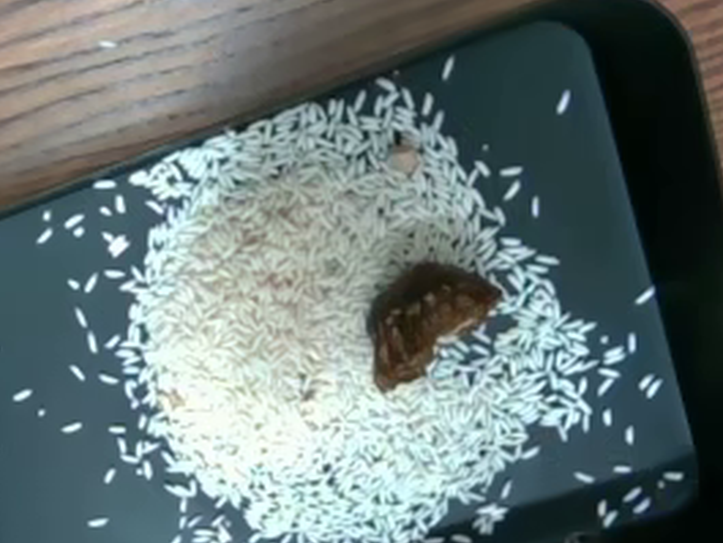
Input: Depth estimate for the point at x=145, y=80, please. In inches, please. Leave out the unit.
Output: 10.1
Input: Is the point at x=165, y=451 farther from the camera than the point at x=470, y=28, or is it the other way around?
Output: point at x=165, y=451
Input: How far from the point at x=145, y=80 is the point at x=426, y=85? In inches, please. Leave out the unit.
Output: 3.2
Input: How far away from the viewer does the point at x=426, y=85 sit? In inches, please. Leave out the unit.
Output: 10.3
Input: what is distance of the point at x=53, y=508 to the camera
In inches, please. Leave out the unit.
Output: 11.5
